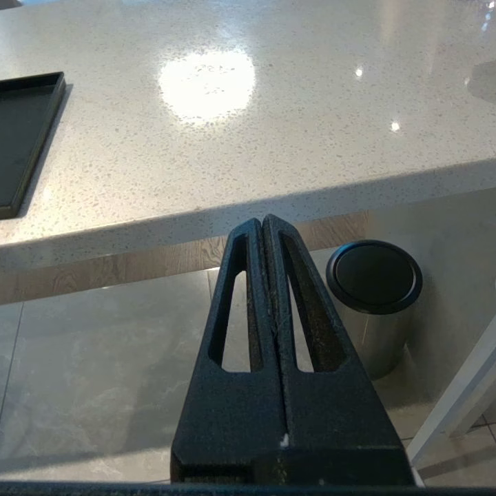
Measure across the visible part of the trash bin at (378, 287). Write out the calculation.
Physical size ≈ 26.4 cm
Opposite edges: (358, 241), (404, 345)
Apparent size = √((404 − 358)² + (345 − 241)²) = 114 px
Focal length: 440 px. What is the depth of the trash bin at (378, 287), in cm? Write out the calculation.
Distance = focal length × physical size ÷ apparent size = 440 × 26.4 ÷ 114 = 101.9 cm
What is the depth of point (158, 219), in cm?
39.1
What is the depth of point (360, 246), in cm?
102.0
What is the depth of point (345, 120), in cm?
45.3
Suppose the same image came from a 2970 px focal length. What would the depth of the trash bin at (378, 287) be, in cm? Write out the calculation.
Distance = focal length × physical size ÷ apparent size = 2970 × 26.4 ÷ 114 = 687.8 cm
